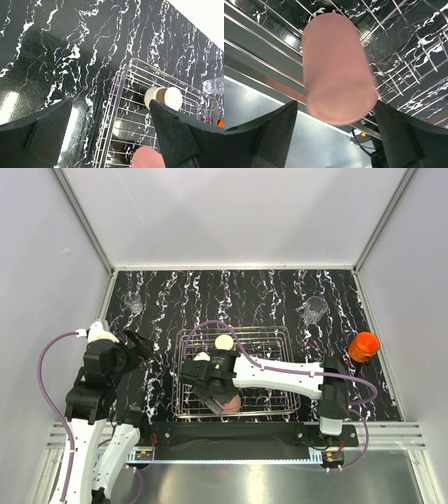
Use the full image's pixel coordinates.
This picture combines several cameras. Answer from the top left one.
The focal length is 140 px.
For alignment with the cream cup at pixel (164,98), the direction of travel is right.
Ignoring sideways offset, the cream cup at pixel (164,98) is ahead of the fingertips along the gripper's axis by 12.8cm.
